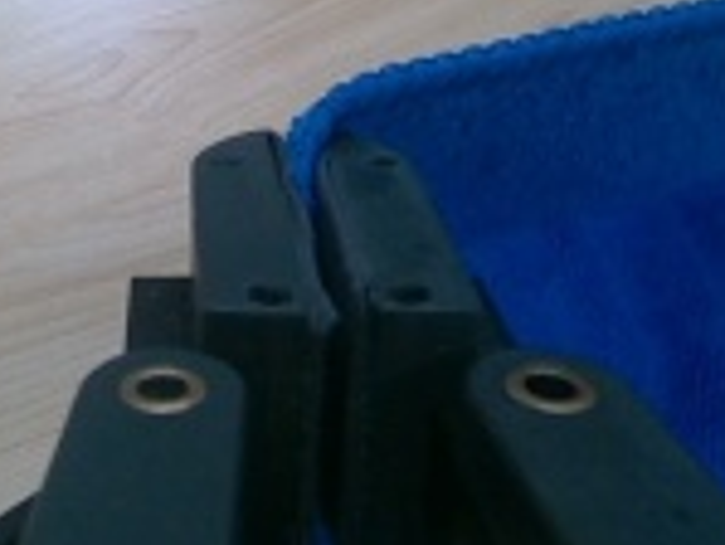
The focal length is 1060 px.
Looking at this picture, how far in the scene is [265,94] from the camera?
1.017ft

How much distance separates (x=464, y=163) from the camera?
0.490 ft

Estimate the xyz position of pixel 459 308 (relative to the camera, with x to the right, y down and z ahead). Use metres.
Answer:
(0.007, 0.002, 0.080)

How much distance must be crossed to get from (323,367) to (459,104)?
6.0 centimetres

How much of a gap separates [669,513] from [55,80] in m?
0.261

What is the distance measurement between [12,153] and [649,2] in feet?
0.769

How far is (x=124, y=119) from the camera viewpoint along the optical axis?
0.952 feet

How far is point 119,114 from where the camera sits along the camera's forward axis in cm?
29.0

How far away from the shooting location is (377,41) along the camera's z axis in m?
0.338

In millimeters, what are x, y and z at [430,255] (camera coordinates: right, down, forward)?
(5, -2, 87)

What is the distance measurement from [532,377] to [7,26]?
267 mm

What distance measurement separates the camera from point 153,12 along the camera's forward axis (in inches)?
12.64

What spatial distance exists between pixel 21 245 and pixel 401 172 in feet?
0.577

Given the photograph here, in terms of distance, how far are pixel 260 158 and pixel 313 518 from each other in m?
0.041

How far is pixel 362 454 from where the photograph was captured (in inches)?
3.21

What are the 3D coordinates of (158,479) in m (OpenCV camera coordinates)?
(-0.013, 0.012, 0.064)

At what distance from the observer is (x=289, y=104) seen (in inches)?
12.23

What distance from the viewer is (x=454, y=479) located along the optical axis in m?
0.078
